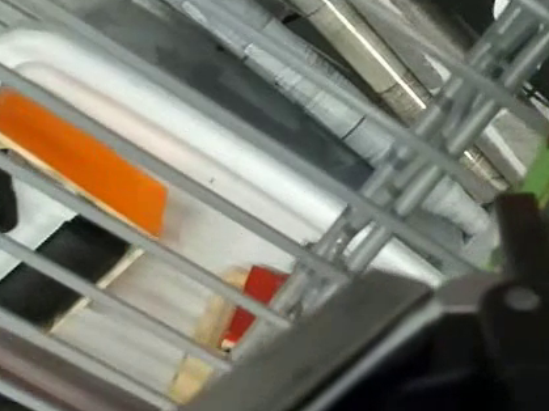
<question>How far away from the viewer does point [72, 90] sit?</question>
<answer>In camera coordinates, point [72, 90] has a depth of 0.704 metres.</answer>
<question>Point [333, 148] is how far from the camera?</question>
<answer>Point [333, 148] is at a depth of 0.822 metres.</answer>
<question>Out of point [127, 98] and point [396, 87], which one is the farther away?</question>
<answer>Of point [127, 98] and point [396, 87], the more remote from the camera is point [396, 87].</answer>
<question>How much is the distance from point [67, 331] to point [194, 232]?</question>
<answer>Measured point to point, point [67, 331] and point [194, 232] are 0.127 metres apart.</answer>
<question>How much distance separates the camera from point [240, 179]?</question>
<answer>Point [240, 179] lies at roughly 0.720 metres from the camera.</answer>
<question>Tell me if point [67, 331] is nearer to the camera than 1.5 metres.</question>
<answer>yes</answer>
